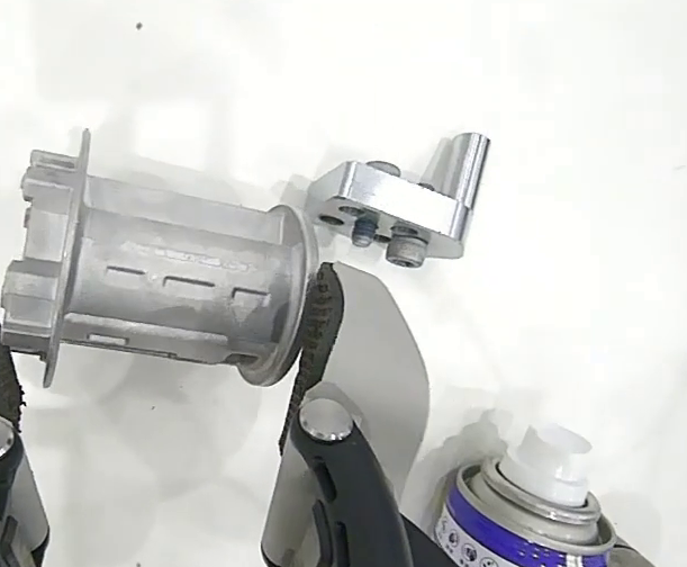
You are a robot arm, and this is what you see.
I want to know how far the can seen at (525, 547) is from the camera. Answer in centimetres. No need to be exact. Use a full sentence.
Seen from the camera, the can seen at (525, 547) lies at a depth of 16 cm.
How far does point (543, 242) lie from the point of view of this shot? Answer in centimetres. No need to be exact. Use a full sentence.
Looking through the camera, point (543, 242) is about 18 cm away.
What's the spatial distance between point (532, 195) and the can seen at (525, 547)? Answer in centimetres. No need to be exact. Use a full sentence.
In the real scene, point (532, 195) and the can seen at (525, 547) are separated by 10 cm, point to point.
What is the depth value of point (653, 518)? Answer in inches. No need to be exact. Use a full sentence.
The depth of point (653, 518) is 9 in.
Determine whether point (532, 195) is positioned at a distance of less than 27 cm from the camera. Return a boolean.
true
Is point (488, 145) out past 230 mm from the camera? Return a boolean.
false
